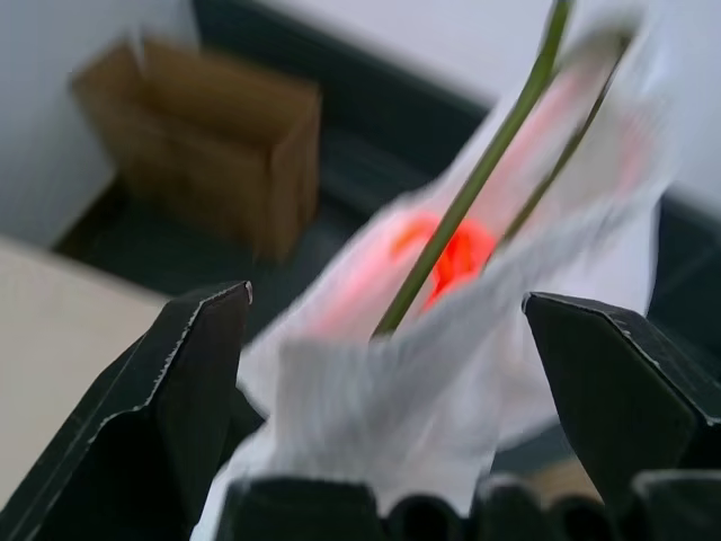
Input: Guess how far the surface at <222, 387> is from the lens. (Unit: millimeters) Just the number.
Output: 83
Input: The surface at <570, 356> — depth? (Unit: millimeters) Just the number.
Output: 86
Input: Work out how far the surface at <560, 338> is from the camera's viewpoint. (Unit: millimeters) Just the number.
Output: 90
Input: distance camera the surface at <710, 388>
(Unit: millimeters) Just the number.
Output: 62
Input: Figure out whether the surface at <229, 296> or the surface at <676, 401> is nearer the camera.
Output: surface at <676, 401>
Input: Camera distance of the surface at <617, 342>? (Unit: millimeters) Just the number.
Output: 72
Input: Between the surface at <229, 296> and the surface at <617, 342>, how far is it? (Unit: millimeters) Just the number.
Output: 71
